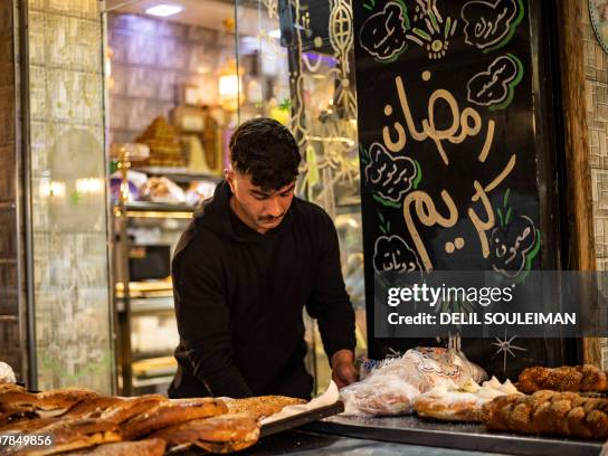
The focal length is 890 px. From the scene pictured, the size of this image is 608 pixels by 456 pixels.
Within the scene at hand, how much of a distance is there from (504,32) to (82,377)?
10.7ft

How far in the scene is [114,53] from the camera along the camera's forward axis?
27.9ft

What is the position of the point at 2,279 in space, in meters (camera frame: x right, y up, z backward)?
(-1.71, -0.29, -5.10)

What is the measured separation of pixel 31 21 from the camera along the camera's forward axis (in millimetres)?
5047

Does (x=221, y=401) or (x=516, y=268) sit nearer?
(x=221, y=401)

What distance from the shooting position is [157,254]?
7294 mm

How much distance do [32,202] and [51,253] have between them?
0.99 ft

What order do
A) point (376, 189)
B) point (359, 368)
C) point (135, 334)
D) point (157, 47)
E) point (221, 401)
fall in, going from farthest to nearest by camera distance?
1. point (157, 47)
2. point (135, 334)
3. point (376, 189)
4. point (359, 368)
5. point (221, 401)

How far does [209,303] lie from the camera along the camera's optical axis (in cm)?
296

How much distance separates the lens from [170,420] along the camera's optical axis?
185 cm

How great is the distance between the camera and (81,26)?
5209mm

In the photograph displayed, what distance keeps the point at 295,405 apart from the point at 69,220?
10.7 ft

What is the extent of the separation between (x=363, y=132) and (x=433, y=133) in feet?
1.08

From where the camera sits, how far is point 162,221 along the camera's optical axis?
7.49m

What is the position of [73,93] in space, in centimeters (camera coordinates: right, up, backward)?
(-133, 78, -517)

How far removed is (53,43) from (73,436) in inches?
150

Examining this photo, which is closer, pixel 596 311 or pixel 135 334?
pixel 596 311

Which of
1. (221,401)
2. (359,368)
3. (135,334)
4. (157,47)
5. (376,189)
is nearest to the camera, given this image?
(221,401)

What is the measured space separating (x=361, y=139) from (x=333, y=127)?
37 cm

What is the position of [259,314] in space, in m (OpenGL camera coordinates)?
(-0.16, -0.31, -3.19)

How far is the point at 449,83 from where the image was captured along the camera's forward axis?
3103mm

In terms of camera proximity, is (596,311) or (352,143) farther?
(352,143)

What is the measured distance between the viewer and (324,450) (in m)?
1.92
